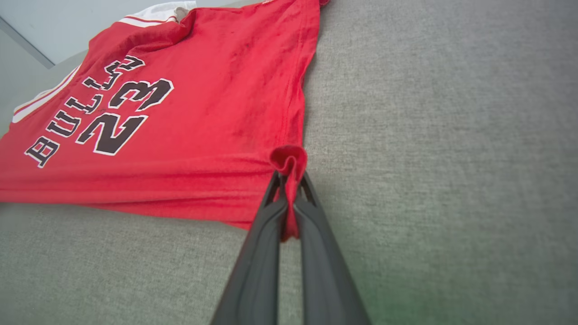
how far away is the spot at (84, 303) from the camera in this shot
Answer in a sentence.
I'd estimate 12.2 cm.
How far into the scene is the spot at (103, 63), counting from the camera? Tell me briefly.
About 27.4 cm from the camera.
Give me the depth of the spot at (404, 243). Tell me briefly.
About 10.0 cm from the camera.
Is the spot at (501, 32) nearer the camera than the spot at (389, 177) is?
Nope.
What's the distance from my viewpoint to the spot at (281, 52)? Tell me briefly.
Close to 18.7 cm.
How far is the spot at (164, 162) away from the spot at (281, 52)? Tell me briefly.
Roughly 12.8 cm in a straight line.
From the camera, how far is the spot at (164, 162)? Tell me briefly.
Roughly 14.8 cm.
